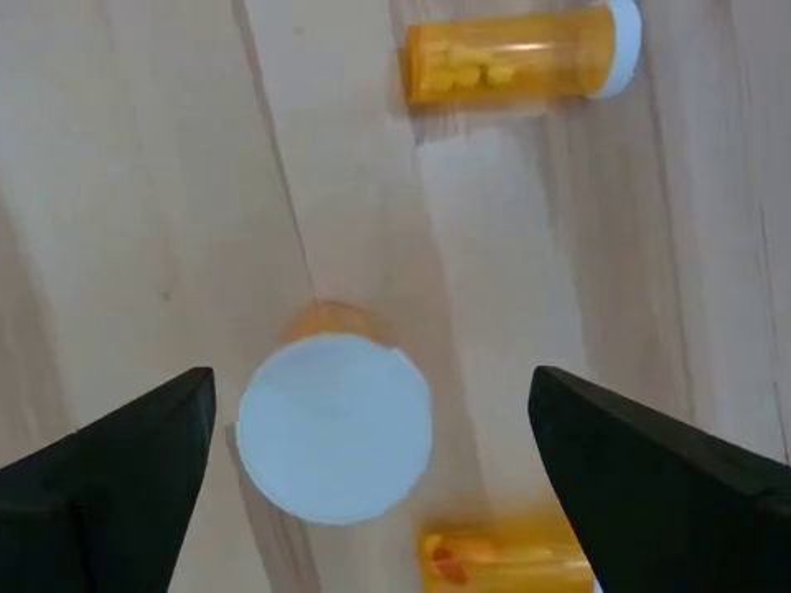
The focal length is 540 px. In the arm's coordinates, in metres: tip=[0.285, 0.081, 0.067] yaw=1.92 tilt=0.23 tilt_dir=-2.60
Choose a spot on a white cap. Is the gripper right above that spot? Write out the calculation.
White cap: at (335, 425)
Where the gripper would land: (374, 381)
Error right in the image ≈ -0.008 m
Error up in the image ≈ -0.011 m
Image right, in the arm's axes = (cos(yaw), sin(yaw)) = (cos(1.92), sin(1.92)) = (-0.342, 0.940)
Image up, in the arm's axes = (-sin(yaw), cos(yaw)) = (-0.940, -0.342)
Move = error right × image right + error up × image up = -0.008 × (-0.342, 0.940) + (-0.011) × (-0.940, -0.342) = (0.013, -0.004) m
Target = tip + move = (0.285, 0.081) + (0.013, -0.004) = (0.298, 0.077) m
Length of the move = √(0.013² + (-0.004)²) = 0.014 m
Lined up (within 0.02 m)? 0.014 < 0.02, so yes
